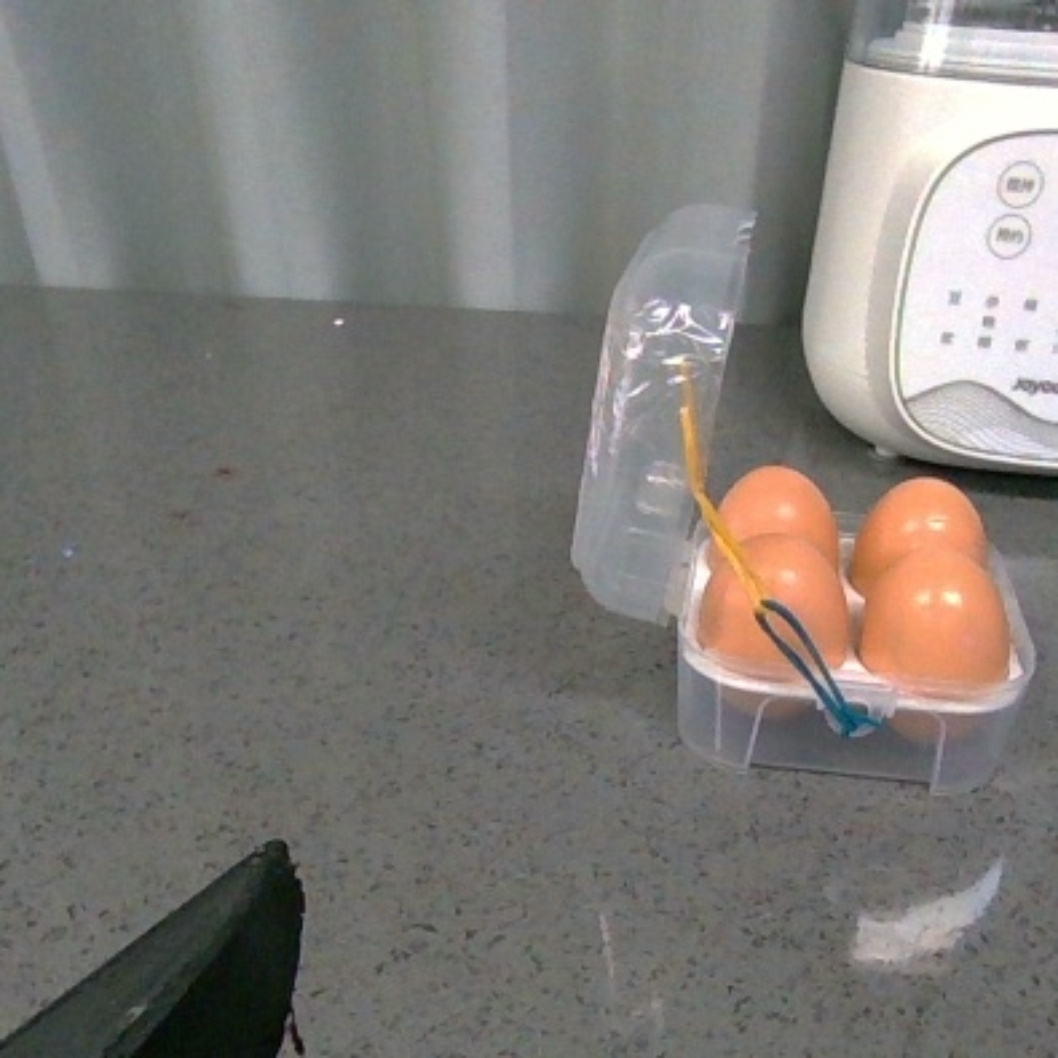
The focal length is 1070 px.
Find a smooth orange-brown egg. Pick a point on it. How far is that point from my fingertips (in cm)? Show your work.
Where the fingertips would meet: pixel (733, 883), depth: about 10.2 cm
Smooth orange-brown egg: pixel (922, 510), depth: about 33.0 cm
Forward = object depth - fingertip depth = 33.0 - 10.2 = 22.8 cm
Right of the fingertips: about 7.8 cm
Down from the fingertips: about -6.7 cm
Total distance = sqrt(forward^2 + right^2 + down^2) = sqrt(22.8^2 + 7.8^2 + (-6.7)^2) = 25.0 cm
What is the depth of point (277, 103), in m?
0.66
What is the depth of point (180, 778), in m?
0.30
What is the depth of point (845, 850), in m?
0.28
